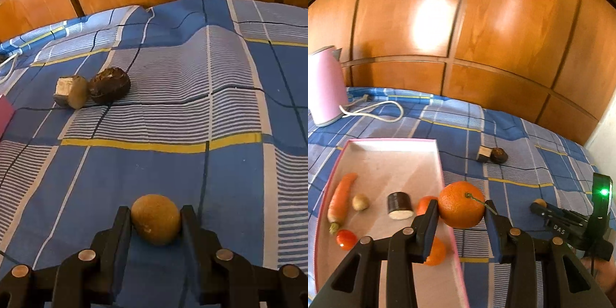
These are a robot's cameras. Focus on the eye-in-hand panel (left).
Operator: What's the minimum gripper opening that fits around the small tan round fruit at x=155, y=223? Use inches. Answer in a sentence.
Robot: Measured across, the small tan round fruit at x=155, y=223 comes to 1.0 in.
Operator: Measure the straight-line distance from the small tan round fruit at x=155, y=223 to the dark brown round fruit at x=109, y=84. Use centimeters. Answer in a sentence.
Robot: Taking depth into account, the small tan round fruit at x=155, y=223 and the dark brown round fruit at x=109, y=84 are 13.9 cm apart.
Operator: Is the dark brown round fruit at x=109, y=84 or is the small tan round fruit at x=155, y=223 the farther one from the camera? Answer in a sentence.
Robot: Between the dark brown round fruit at x=109, y=84 and the small tan round fruit at x=155, y=223, the greater distance from the camera belongs to the dark brown round fruit.
